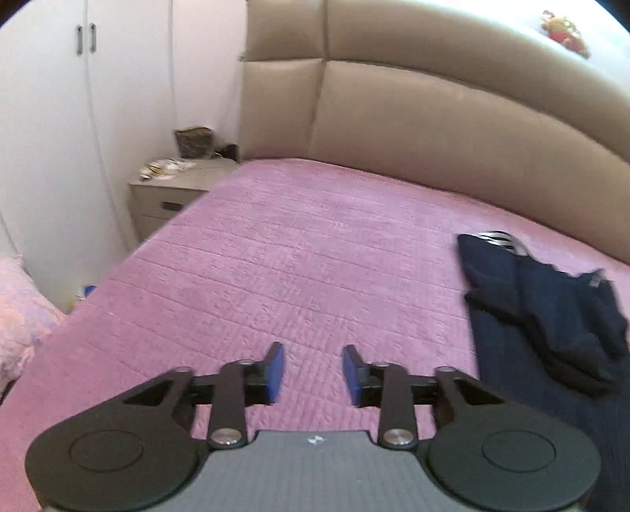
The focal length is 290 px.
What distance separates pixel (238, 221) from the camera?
Around 0.519 meters.
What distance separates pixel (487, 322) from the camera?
Around 0.378 meters.
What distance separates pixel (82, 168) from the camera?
Around 0.810 meters.
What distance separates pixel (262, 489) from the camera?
Around 0.044 meters.
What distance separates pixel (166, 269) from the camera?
Around 0.408 meters.
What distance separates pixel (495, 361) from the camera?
Around 0.324 meters.
